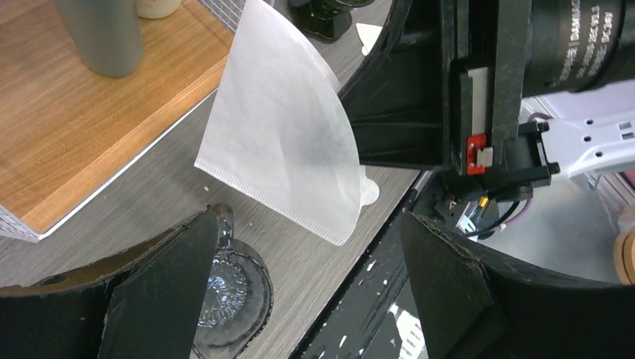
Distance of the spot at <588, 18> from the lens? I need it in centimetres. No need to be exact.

12 centimetres

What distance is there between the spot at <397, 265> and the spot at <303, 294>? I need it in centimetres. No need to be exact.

13 centimetres

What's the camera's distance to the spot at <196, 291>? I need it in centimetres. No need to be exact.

12 centimetres

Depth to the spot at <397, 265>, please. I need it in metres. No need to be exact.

0.42 metres

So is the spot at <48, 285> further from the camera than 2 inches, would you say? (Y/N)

Y

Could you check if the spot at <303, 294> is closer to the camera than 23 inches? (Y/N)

Y

